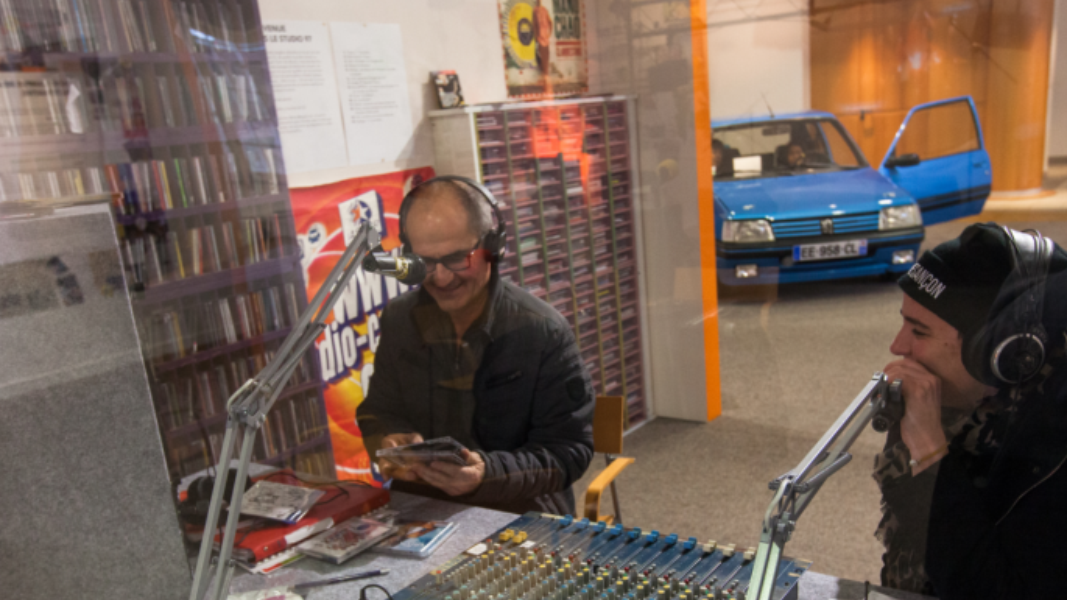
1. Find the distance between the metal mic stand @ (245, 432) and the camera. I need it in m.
Roughly 1.407 metres
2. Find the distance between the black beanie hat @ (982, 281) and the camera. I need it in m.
Roughly 1.416 metres
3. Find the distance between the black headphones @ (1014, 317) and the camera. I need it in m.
Roughly 1.395 metres
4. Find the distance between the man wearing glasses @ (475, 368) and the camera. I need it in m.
Roughly 2.437 metres
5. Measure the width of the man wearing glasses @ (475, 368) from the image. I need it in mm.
Roughly 502 millimetres
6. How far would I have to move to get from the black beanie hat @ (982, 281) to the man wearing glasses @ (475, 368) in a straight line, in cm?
Roughly 126.0 centimetres
